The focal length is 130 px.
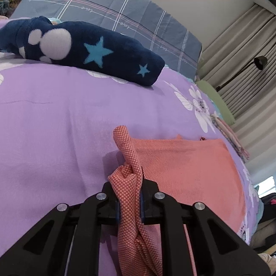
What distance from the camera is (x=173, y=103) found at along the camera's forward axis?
0.943 ft

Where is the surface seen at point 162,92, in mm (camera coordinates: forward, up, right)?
(293, 107, 59)

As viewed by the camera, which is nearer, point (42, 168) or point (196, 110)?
point (42, 168)

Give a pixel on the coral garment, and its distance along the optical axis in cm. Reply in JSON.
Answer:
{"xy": [185, 169], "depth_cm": 17.8}

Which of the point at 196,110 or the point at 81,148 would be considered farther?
the point at 196,110

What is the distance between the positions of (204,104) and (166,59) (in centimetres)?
45.1

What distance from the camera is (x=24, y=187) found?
0.07m

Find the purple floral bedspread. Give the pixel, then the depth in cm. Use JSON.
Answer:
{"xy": [47, 131], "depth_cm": 10.1}

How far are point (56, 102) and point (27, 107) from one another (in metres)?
0.04

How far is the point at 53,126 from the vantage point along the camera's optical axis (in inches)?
4.23

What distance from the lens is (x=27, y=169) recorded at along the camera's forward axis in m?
0.07

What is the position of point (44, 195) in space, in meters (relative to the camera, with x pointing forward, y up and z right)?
(0.073, -0.044, -0.071)

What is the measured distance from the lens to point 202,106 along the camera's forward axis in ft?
2.26

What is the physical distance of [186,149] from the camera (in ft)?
0.67

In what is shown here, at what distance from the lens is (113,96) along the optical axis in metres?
0.18

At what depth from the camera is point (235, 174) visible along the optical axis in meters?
0.29

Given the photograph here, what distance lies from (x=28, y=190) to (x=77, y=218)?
1.87 inches

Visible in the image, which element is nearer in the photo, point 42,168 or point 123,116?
point 42,168

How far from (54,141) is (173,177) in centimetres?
14.0
